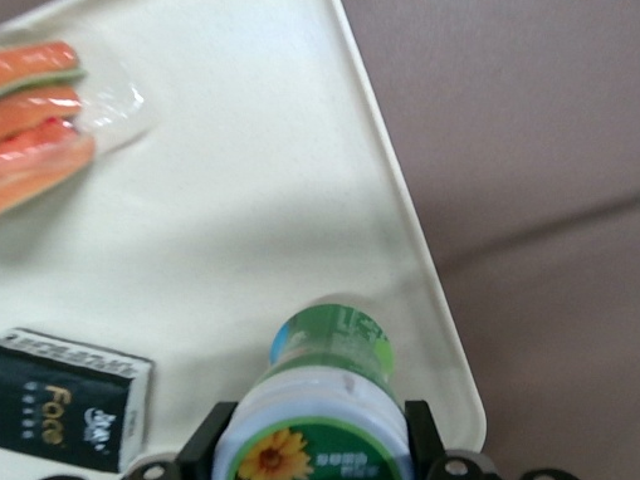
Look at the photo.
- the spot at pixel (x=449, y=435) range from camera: 9.4 inches
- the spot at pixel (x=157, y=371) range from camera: 9.8 inches
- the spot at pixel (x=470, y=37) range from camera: 7.8 inches
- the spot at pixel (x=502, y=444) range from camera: 9.4 inches
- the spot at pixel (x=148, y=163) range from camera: 8.9 inches
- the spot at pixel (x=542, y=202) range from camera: 8.3 inches
